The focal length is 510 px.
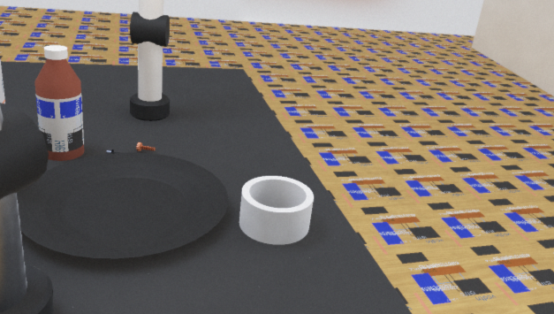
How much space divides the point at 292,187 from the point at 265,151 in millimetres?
202

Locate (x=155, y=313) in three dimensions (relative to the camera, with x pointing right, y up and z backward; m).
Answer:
(-0.123, -0.158, -0.525)

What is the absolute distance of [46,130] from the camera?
770mm

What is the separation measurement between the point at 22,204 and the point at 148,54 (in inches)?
14.81

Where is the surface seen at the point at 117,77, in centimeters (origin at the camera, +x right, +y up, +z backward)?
(-36.4, 18.2, -117.2)

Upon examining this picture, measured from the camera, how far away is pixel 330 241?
0.669 m

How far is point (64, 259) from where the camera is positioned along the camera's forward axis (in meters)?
0.586

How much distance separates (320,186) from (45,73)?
0.438m

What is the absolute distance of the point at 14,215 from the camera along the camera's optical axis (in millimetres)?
444

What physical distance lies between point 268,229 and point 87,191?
26.3 centimetres

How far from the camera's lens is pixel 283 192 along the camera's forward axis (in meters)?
0.714

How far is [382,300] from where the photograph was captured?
0.574 metres

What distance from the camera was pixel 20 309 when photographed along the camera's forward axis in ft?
1.532

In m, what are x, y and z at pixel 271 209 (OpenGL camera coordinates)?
(-0.006, -0.065, -0.634)

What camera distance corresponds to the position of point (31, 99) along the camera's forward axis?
99.9 centimetres

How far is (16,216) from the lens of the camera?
44.7 cm
